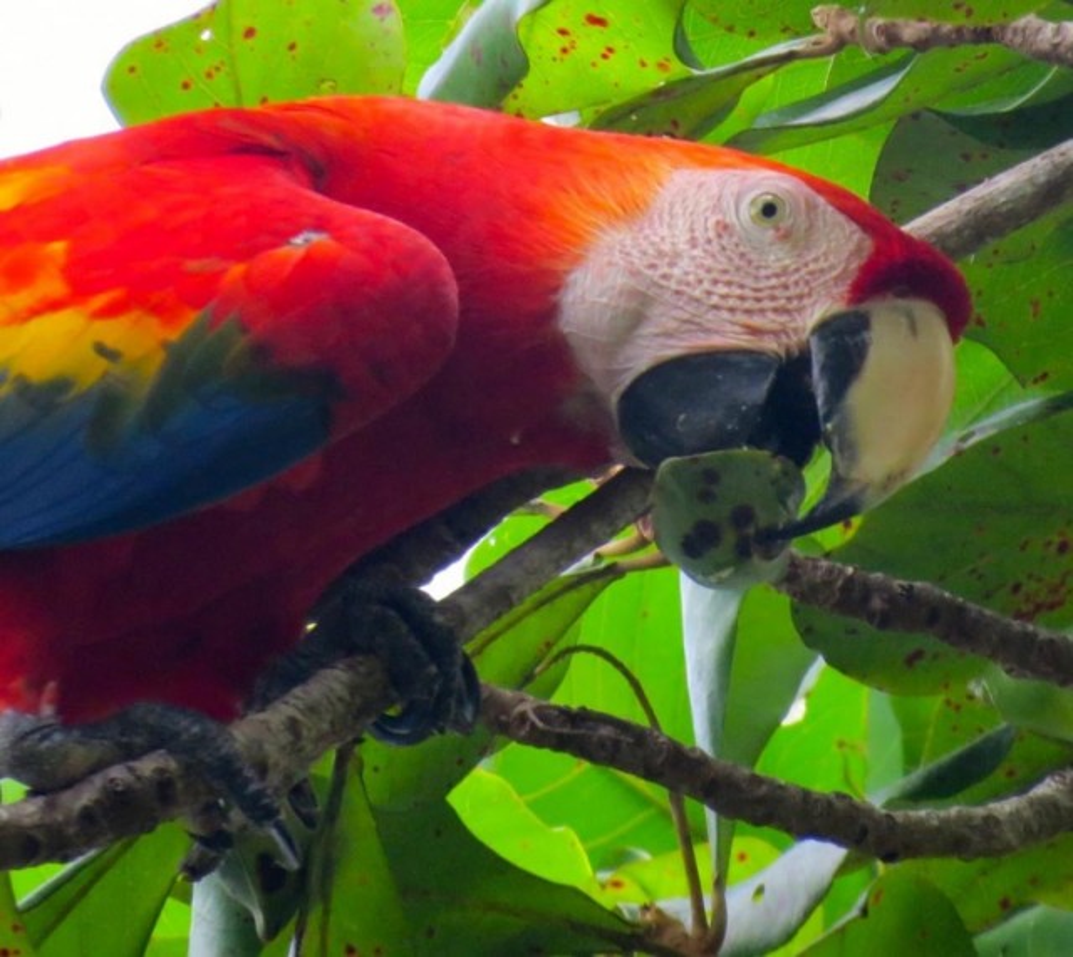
The distance between the lens and the point at (751, 180) is 88 centimetres.
The photo places the spotted green fruit at a depth of 79 centimetres.
Judging by eye, the point at (284, 166) is 88 centimetres from the camera.
From the viewpoint of this photo, the point at (572, 235) is 87 centimetres away.
The scene depth at the point at (242, 641) is 87 centimetres.
